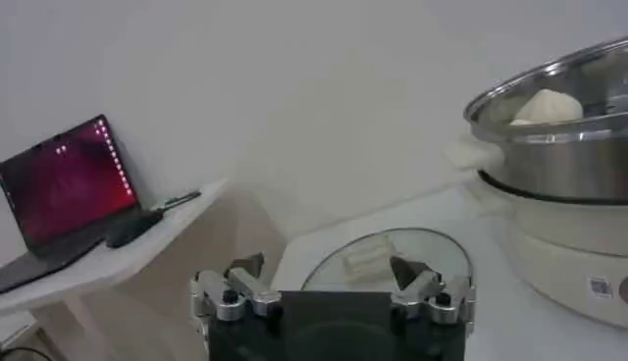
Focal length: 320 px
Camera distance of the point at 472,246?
50.2 cm or so.
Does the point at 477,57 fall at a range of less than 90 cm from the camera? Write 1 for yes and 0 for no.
1
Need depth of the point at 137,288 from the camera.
It's 95.0 cm away.
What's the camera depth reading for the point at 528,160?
Around 28.0 cm.
